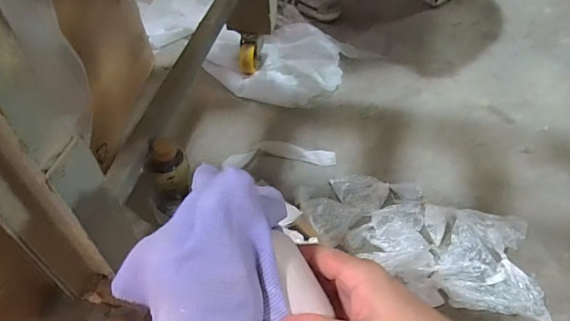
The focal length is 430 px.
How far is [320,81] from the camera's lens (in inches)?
38.21

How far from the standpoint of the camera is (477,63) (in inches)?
39.86

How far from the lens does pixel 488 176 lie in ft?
2.675

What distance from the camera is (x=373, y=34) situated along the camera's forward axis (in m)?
1.081

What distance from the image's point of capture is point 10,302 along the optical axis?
59.5cm

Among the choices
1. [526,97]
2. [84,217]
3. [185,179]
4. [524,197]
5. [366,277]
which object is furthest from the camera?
[526,97]

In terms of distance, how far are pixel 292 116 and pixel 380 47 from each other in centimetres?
31.7

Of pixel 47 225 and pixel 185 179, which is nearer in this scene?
pixel 47 225

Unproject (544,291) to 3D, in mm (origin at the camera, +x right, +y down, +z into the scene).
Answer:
(423, 214, 693)

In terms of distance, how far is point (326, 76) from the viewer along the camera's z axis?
0.974 meters

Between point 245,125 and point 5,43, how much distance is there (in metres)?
0.619

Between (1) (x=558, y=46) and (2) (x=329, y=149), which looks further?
(1) (x=558, y=46)

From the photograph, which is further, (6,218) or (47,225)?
(47,225)

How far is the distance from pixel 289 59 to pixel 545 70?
2.011 feet

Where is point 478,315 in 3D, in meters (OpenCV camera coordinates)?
(0.299, 0.240, 0.659)

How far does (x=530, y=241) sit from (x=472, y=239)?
0.128 metres

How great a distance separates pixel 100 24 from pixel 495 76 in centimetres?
85.2

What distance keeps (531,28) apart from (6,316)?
1.230m

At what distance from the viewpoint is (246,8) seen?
0.896 meters

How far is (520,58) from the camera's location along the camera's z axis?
1009 mm

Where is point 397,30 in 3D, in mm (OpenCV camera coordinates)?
(285, -330, 1080)

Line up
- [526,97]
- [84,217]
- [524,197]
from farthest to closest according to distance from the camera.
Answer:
[526,97]
[524,197]
[84,217]

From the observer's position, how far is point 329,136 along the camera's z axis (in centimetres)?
88.8
